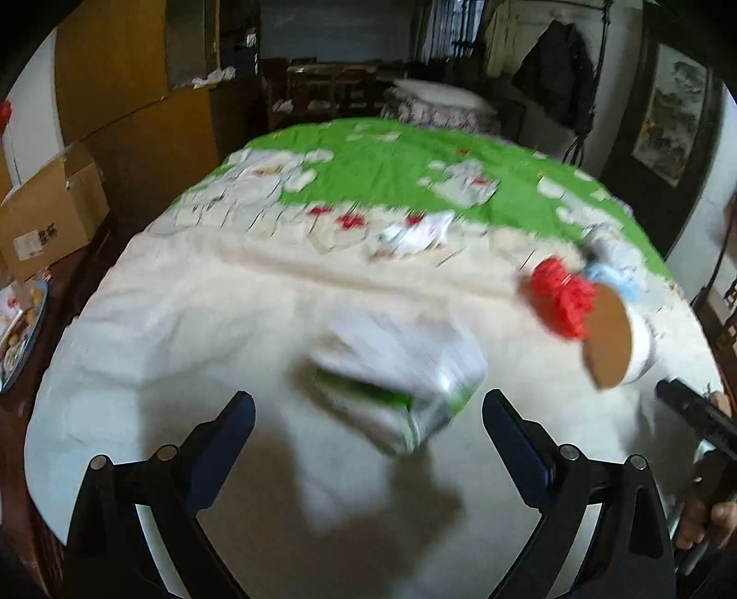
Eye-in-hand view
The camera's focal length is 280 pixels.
which one is more distant the surface at (274, 461) or the surface at (479, 82)
Reply in plain English. the surface at (479, 82)
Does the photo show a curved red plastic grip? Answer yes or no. No
How much distance separates the camera from the green-and-white wrapper, in cm? Reply in plain English. 12.1 centimeters or so.
The surface at (276, 196) — depth, in cm? Reply in plain English. 29.3 centimeters or so.
